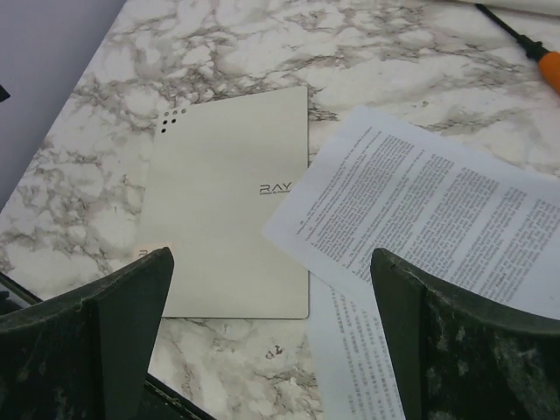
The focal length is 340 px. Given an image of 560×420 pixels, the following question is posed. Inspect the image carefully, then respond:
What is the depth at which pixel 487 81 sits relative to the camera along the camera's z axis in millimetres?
385

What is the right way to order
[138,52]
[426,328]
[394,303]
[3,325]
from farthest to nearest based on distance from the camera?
[138,52] > [394,303] > [426,328] > [3,325]

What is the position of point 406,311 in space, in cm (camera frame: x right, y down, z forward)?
(3.8, 3.1, 10.6)

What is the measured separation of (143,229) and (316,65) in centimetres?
33.6

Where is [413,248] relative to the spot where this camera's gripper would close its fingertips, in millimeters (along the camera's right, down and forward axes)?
(141, 17, 204)

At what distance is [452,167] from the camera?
367 mm

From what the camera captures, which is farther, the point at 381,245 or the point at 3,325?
the point at 381,245

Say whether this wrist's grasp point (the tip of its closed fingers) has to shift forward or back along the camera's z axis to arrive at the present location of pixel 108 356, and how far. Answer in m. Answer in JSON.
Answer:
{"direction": "back", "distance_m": 0.053}

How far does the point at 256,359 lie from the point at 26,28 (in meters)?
0.70

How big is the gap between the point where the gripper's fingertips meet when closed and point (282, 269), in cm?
24.6

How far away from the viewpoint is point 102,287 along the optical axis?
0.10m

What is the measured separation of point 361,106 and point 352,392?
0.33 m

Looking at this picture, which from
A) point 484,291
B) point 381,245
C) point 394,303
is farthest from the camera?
point 381,245

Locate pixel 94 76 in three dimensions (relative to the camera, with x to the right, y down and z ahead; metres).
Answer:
(-0.366, -0.264, 0.658)

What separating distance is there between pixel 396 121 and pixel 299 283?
22.3 centimetres

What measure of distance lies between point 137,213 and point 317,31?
14.74 inches

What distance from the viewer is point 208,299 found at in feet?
1.33

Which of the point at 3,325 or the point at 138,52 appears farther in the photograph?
the point at 138,52

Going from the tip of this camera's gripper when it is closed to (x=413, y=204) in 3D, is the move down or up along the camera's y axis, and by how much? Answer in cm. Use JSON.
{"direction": "up", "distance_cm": 2.8}

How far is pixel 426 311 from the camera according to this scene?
91 mm

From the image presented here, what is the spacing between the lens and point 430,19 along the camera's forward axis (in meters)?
0.44

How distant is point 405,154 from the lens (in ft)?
1.28

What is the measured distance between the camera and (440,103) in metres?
0.40

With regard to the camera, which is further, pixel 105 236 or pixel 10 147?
pixel 10 147

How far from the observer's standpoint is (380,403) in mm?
317

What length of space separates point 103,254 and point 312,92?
0.38 meters

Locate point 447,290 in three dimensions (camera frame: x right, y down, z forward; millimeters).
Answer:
(46, 22, 94)
